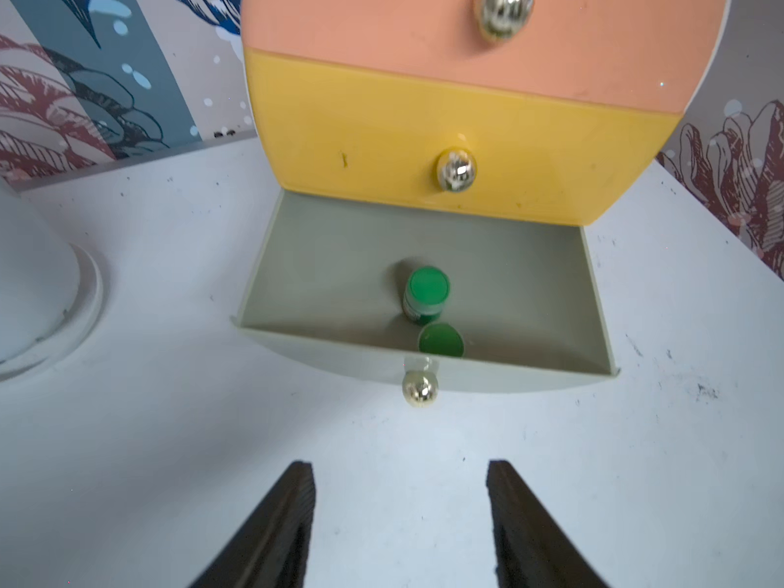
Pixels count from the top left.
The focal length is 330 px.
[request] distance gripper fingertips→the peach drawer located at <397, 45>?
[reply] 15.6 centimeters
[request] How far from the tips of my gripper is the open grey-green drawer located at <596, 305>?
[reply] 16.8 centimeters
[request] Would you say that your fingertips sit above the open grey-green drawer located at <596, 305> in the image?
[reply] no
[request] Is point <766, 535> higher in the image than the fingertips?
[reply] no
